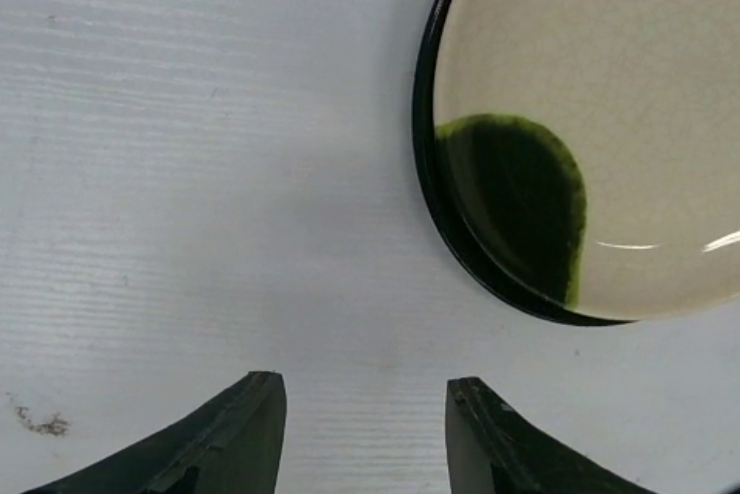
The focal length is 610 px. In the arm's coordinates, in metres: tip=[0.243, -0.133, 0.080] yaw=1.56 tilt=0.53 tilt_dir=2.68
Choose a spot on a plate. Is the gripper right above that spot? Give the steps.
Plate: at (650, 112)
Where the gripper would land: (322, 294)
Gap right in the picture ≈ 0.112 m
Gap up in the picture ≈ 0.058 m
Picture right, in the arm's axes = (cos(yaw), sin(yaw)) = (cos(1.56), sin(1.56)) = (0.011, 1.000)
Picture up, in the arm's axes = (-sin(yaw), cos(yaw)) = (-1.000, 0.011)
Move = gap right × picture right + gap up × picture up = 0.112 × (0.011, 1.000) + 0.058 × (-1.000, 0.011) = (-0.057, 0.113) m
New position = tip + move = (0.243, -0.133) + (-0.057, 0.113) = (0.186, -0.020) m
Length of the move = √((-0.057)² + 0.113²) = 0.127 m
Lined up (within 0.02 m)? 0.127 ≥ 0.02, so no
